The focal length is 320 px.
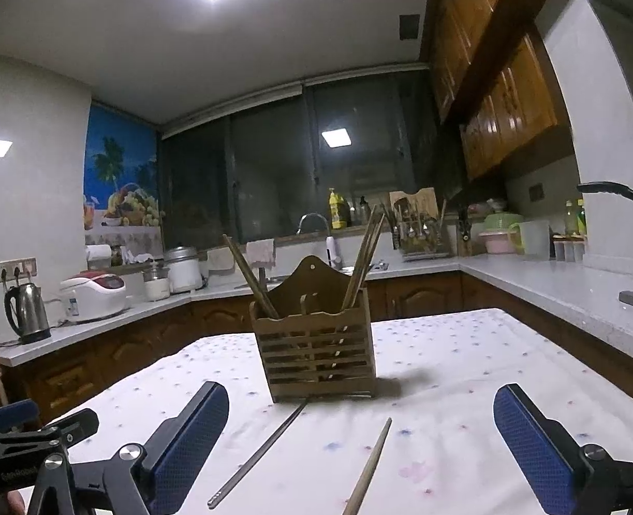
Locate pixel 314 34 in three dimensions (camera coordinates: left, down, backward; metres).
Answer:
(0.067, -1.419, -1.667)

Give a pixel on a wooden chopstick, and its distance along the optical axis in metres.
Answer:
[353,506], 0.182 metres

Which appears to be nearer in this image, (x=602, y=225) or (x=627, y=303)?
(x=627, y=303)

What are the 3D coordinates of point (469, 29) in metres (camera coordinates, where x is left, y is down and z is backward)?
(-0.585, -0.991, -0.975)

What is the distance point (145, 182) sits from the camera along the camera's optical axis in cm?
229.3

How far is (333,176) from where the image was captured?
7.211ft

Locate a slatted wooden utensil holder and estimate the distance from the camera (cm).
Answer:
[317, 351], 38.1 cm

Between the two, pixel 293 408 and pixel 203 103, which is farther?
pixel 203 103

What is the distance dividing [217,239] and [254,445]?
2274 millimetres

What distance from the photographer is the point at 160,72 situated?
173.4 cm

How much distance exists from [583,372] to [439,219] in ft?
4.993

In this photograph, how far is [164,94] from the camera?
2005mm

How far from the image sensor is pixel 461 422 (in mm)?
262

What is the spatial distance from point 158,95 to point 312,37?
1.209 metres

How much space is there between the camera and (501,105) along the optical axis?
3.609 feet

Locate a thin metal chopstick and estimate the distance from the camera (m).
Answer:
(260, 455), 0.270 m

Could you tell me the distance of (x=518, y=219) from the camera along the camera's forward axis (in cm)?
152.7

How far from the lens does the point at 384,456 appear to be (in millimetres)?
240

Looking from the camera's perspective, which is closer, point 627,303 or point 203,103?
point 627,303

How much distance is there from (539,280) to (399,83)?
6.392ft
